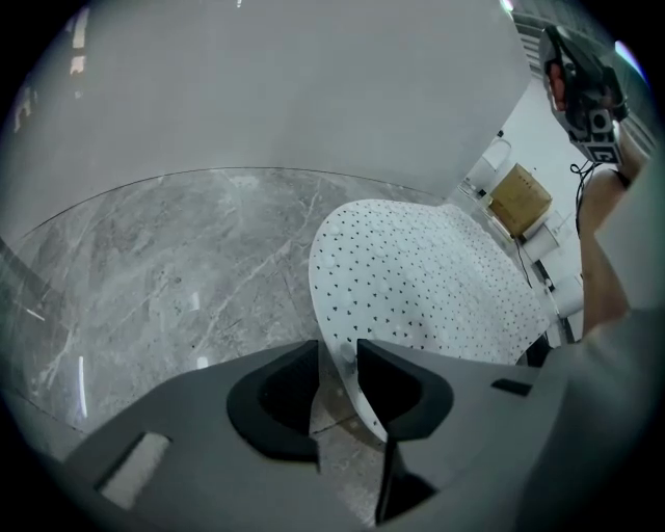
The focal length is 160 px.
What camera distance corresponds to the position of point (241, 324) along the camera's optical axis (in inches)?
4.12

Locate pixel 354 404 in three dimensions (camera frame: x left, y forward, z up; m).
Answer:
(-0.015, 0.100, -0.112)

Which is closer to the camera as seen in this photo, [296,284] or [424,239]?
[296,284]

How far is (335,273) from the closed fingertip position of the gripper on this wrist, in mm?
62

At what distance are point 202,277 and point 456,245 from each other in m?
0.415

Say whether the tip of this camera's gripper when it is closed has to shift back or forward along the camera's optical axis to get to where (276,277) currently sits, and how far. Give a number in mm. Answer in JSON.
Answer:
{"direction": "forward", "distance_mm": 26}

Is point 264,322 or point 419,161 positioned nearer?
point 264,322

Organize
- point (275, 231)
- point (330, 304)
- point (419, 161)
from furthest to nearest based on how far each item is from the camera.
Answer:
point (419, 161)
point (275, 231)
point (330, 304)

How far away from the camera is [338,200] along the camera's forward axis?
23.7 centimetres

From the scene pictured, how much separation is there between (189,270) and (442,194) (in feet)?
2.234

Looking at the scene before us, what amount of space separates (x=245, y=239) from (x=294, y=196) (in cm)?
9.9

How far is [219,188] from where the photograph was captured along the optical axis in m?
0.174

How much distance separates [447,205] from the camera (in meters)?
0.391

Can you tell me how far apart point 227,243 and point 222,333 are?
0.085 meters

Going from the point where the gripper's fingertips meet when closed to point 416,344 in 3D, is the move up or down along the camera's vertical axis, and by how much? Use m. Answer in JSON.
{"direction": "down", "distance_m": 0.027}

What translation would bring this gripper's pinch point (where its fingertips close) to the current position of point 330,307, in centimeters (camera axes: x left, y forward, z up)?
(1.2, 2.3, 1.6)

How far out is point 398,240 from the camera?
0.221 m

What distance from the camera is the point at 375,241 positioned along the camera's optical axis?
20.2 centimetres

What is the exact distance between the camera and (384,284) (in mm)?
166

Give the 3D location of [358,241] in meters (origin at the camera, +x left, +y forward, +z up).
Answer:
(-0.029, 0.191, 0.028)

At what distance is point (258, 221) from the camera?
0.537 feet

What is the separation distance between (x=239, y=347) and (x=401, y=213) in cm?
30.8

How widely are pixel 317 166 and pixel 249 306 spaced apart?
0.876 feet

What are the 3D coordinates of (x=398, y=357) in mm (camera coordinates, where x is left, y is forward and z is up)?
(-33, 71, -48)

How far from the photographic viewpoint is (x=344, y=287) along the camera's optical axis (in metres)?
0.148

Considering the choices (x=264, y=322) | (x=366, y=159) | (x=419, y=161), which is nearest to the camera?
(x=264, y=322)

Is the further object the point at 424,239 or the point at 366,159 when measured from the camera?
the point at 366,159
